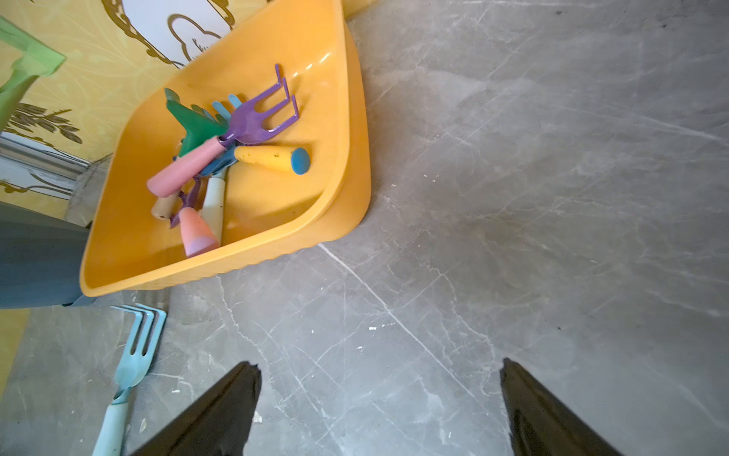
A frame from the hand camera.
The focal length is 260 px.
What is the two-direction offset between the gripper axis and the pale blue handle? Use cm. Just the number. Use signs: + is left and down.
[+28.6, +22.9]
